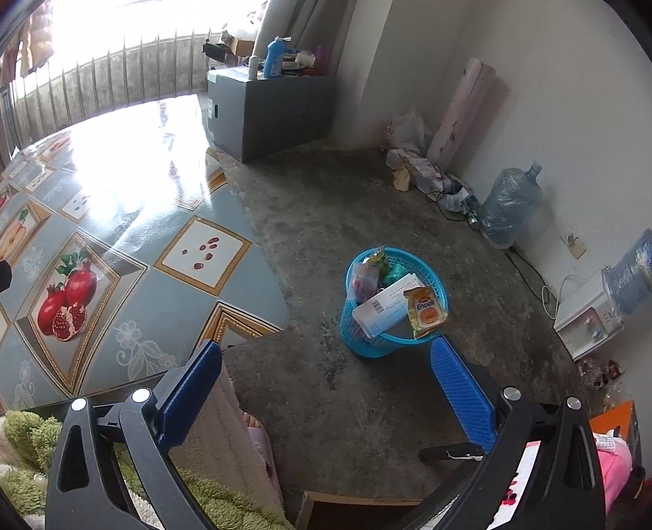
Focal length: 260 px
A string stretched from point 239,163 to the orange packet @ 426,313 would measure 1035 millimeters.
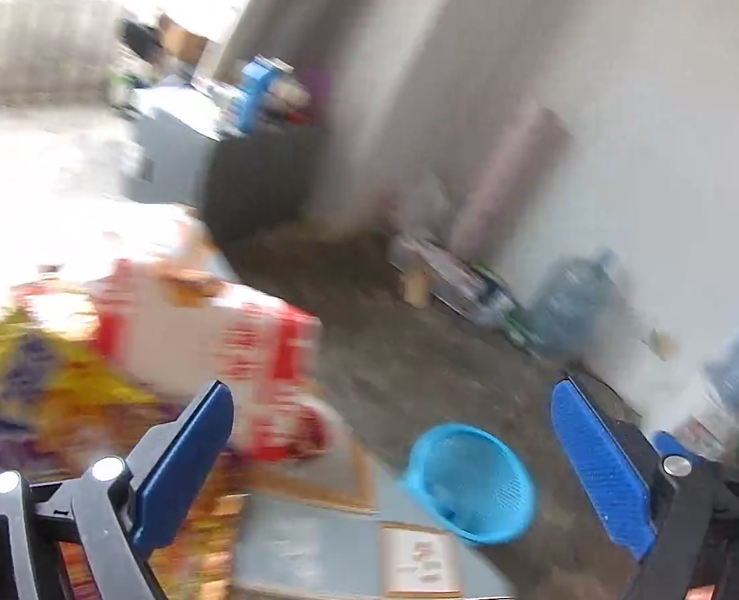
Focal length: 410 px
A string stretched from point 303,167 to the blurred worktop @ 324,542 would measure 1287 millimeters.
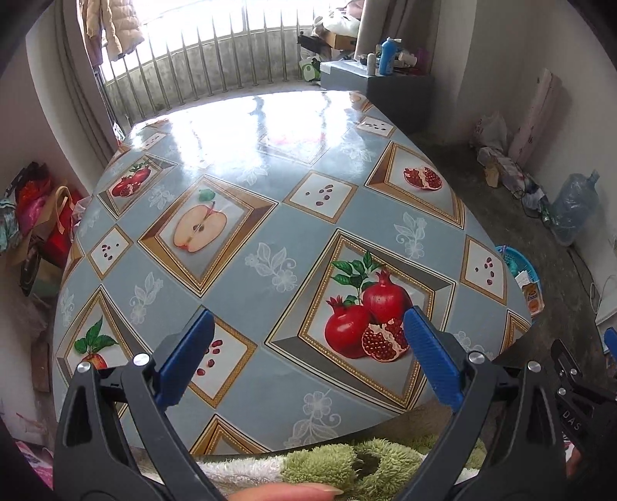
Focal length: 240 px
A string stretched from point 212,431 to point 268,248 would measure 183 millimeters.
